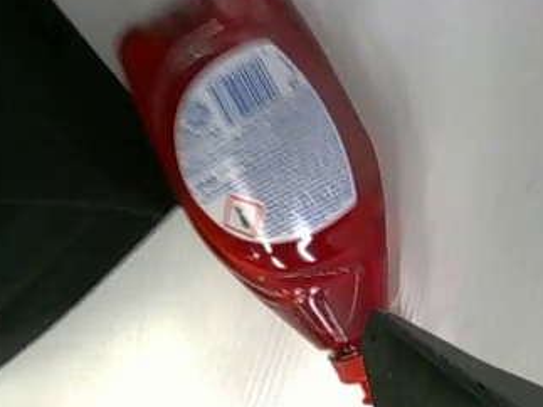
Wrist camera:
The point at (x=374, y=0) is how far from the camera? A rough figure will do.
Approximately 12 inches.
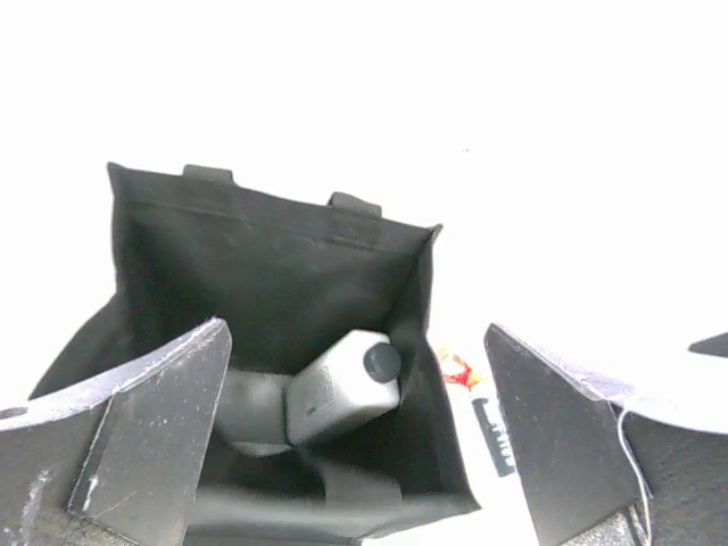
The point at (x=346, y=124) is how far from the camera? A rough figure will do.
Approximately 25 inches.
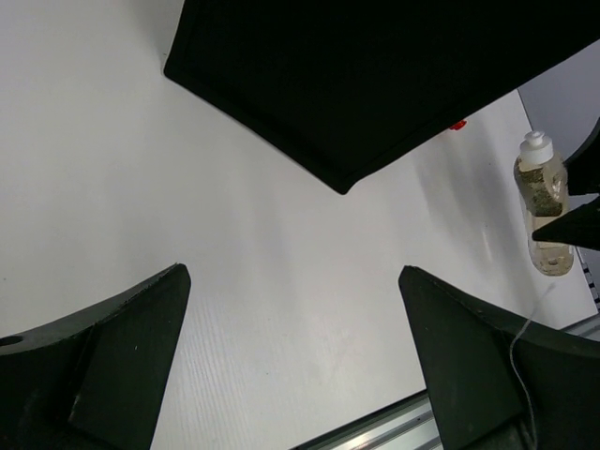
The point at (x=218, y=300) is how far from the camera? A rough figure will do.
Approximately 14 inches.
